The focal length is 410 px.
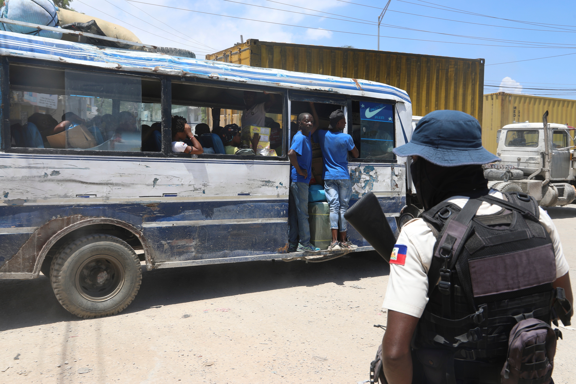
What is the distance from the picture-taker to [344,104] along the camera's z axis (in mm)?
5461

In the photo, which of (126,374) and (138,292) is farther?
(138,292)

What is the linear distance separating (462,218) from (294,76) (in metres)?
4.03

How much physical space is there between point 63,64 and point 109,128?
70cm

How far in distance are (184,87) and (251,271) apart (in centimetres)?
266

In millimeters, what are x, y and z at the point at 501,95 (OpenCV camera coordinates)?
(8057, -3662, 15445)

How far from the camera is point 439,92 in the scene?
10.9 m

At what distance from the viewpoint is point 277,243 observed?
495cm

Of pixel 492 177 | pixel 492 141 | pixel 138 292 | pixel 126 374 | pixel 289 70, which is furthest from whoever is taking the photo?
pixel 492 141

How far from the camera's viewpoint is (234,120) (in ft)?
20.4

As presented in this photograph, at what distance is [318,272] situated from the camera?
589 centimetres

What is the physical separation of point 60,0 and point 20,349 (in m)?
17.8

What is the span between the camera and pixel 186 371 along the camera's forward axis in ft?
10.1

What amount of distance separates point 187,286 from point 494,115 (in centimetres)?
1470

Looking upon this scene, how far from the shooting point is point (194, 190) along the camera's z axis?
440 centimetres

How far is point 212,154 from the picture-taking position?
14.8ft

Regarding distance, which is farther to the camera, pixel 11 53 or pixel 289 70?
pixel 289 70

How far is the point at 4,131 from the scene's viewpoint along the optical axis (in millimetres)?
3564

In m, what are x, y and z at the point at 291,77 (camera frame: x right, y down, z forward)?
(0.05, -1.40, 5.02)

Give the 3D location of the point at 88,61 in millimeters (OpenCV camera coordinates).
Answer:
(-1917, -1250, 3928)

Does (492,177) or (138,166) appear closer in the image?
(138,166)

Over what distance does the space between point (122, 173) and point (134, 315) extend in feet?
4.76

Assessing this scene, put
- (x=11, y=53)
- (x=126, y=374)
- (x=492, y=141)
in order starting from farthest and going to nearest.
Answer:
1. (x=492, y=141)
2. (x=11, y=53)
3. (x=126, y=374)
